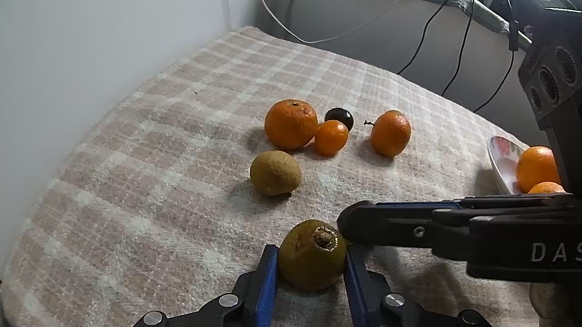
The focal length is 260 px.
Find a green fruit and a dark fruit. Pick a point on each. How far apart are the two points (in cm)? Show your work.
Green fruit: pixel (311, 258), depth ≈ 10.7 cm
Dark fruit: pixel (338, 113), depth ≈ 21.1 cm
Difference across the image ≈ 9.6 cm
Depth difference = 21.1 - 10.7 = 10.4 cm
Total distance = √(difference across the image² + depth difference²) = √(9.6² + 10.4²) = 14.2 cm
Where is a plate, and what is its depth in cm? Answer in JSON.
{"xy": [504, 153], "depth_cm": 25.0}
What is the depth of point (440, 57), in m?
0.43
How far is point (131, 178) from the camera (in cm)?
13.5
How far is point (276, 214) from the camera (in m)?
0.15
